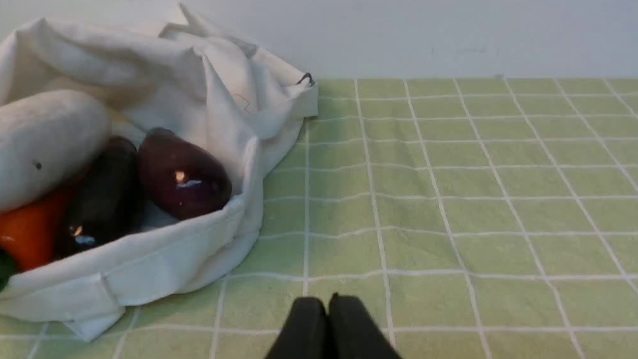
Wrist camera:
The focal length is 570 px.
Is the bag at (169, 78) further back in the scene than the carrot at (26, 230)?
Yep.
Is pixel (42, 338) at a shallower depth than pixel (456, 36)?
Yep.
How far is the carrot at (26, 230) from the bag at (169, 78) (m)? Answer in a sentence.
The distance is about 0.145m.
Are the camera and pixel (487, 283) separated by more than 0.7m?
Nope.
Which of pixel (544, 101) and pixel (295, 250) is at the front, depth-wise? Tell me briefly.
Closer: pixel (295, 250)
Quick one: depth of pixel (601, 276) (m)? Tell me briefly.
Roughly 0.364m from the viewpoint.
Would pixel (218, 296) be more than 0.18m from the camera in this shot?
Yep.
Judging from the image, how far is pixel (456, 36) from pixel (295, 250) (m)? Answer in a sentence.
They're about 0.290m apart.
